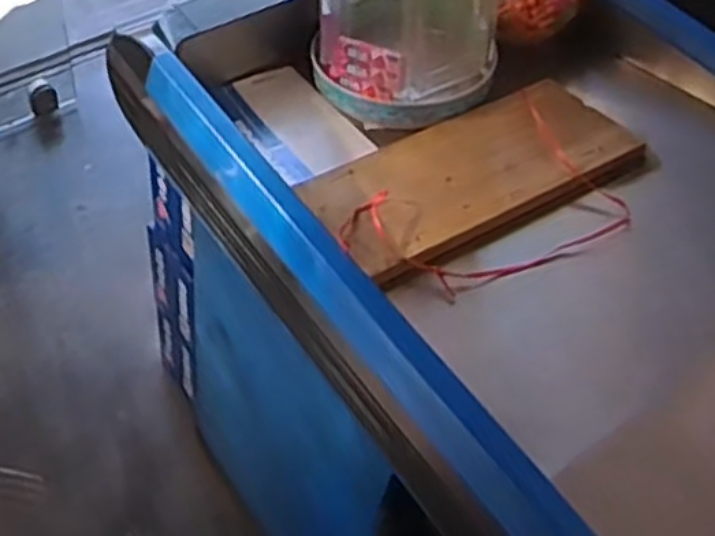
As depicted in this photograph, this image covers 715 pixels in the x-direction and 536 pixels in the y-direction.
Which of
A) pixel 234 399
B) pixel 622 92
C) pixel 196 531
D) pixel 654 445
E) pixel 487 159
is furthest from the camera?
pixel 196 531

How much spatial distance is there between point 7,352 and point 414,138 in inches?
40.91

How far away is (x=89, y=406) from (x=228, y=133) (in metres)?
0.888

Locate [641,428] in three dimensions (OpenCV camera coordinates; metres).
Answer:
(0.246, 0.136, 0.816)

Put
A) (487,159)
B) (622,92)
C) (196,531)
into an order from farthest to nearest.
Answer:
(196,531) > (622,92) > (487,159)

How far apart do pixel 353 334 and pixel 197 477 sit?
0.872 meters

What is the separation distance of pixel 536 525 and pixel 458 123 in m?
0.441

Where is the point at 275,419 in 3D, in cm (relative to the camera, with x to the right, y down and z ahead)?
(-10.9, 19.0, 115.1)

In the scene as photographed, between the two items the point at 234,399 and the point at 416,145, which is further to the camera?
the point at 234,399

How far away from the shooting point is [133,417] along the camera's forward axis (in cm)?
153.7

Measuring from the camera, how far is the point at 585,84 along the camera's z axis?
3.347ft

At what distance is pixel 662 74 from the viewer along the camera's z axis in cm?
104.0

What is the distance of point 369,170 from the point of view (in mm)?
867

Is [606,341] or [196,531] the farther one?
[196,531]

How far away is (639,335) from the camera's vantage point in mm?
837

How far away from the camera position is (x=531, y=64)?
102.5 centimetres

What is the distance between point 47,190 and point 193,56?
3.305 feet

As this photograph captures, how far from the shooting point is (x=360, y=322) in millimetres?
717

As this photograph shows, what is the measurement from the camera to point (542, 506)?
63.3cm

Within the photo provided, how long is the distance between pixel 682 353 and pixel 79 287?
1207 mm

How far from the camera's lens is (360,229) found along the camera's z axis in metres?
0.821

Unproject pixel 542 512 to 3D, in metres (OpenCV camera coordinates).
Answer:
(0.122, 0.162, 0.632)
